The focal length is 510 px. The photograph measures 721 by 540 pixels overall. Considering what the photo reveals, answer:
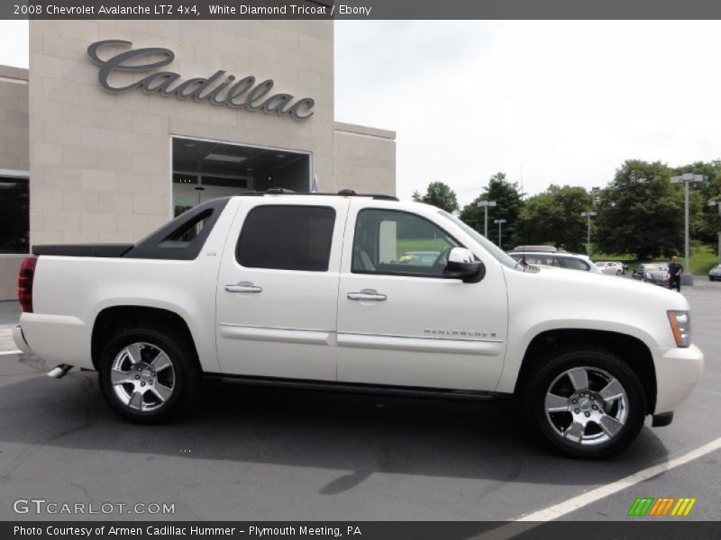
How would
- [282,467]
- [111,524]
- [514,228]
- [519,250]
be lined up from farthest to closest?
[514,228] → [519,250] → [282,467] → [111,524]

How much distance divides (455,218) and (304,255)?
1.35 meters

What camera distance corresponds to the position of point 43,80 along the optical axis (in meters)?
11.6

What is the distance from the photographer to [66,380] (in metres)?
5.75

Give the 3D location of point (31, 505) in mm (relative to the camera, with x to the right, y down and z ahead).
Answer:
(-1943, 1390, 3021)

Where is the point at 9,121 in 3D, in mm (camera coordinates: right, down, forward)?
(-8937, -3797, 13039)

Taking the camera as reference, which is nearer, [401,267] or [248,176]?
[401,267]

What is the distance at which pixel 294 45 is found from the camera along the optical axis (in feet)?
49.0

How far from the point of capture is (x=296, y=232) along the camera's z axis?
4.20 meters

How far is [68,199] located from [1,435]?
9.32 m

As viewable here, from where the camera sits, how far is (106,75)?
39.9 feet

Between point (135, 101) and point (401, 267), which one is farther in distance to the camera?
point (135, 101)

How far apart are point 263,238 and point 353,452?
184 centimetres

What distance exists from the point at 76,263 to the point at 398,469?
3.14 meters

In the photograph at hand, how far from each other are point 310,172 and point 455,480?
1307 centimetres

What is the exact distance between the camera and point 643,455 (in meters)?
3.91

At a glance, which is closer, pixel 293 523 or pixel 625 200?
pixel 293 523

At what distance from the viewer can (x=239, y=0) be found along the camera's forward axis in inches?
555

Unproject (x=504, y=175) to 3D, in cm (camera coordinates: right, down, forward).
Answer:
(2208, -1447, 7869)

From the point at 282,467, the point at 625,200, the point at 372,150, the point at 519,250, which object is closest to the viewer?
the point at 282,467

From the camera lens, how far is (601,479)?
138 inches

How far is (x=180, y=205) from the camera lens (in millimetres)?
18203

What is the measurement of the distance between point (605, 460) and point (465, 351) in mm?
1309
